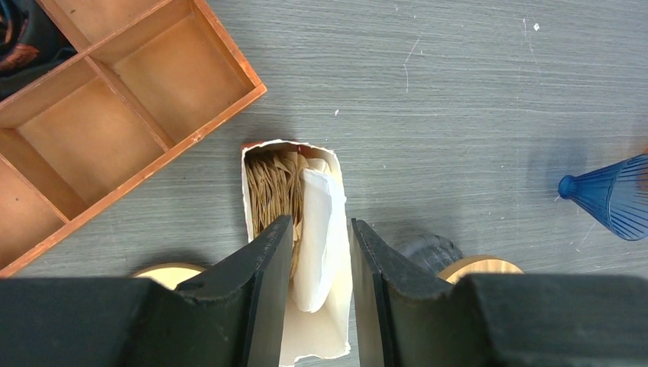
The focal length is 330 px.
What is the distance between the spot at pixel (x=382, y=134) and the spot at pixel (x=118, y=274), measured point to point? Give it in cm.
Approx. 28.2 centimetres
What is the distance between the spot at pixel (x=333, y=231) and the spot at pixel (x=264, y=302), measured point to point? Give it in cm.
Approx. 10.3 centimetres
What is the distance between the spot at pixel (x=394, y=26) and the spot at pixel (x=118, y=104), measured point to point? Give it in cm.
Approx. 26.4 centimetres
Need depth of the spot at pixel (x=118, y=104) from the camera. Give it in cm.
Approx. 26.9 centimetres
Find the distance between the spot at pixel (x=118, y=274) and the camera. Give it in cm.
Approx. 29.1 centimetres
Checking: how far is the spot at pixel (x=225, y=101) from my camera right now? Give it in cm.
Approx. 29.2 centimetres
